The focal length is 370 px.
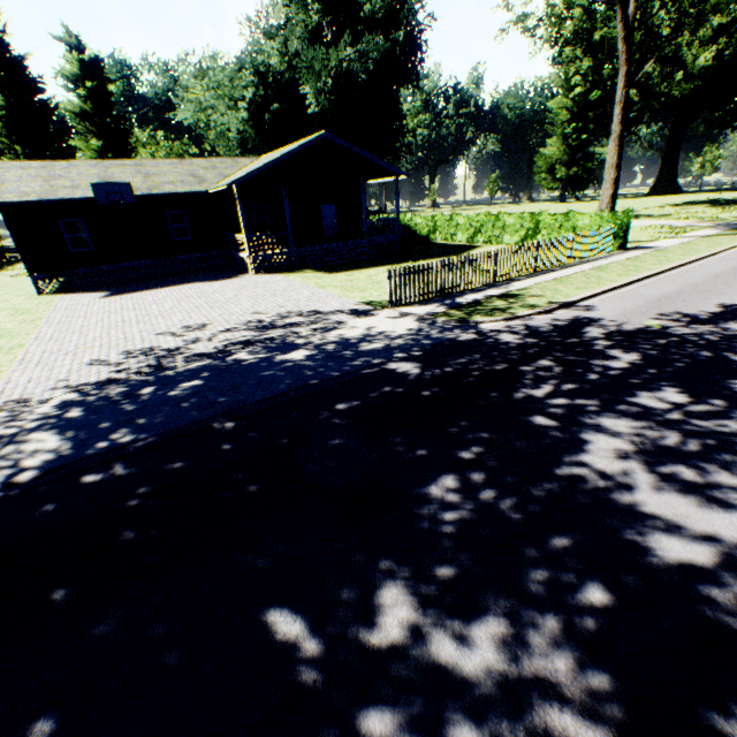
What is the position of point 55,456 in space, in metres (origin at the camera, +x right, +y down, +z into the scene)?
(-4.95, 1.39, 5.83)

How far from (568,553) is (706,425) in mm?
3522

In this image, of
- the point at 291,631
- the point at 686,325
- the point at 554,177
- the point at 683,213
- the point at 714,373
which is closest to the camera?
the point at 291,631

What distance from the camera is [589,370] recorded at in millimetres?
7195

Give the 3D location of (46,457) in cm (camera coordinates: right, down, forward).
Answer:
(-508, 141, 582)

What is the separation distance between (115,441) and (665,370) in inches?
390

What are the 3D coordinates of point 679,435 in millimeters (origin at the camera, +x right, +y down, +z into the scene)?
(4398, 951, 5203)

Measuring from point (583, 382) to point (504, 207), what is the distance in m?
70.9

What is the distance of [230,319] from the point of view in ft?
41.0

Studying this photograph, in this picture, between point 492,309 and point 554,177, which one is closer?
point 492,309

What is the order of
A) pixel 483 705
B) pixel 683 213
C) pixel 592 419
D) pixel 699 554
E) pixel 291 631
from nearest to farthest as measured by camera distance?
1. pixel 483 705
2. pixel 291 631
3. pixel 699 554
4. pixel 592 419
5. pixel 683 213

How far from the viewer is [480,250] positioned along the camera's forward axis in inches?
886

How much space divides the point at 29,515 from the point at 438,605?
16.9 ft

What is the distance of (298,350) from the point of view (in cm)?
920

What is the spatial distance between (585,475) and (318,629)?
11.8 feet

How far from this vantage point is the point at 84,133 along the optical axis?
155ft

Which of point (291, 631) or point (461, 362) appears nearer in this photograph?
point (291, 631)

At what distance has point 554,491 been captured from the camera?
14.6 feet

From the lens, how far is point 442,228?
27047mm

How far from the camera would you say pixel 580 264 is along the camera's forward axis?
16062 millimetres

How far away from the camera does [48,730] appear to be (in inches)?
106

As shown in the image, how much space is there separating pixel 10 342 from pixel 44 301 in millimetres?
7830
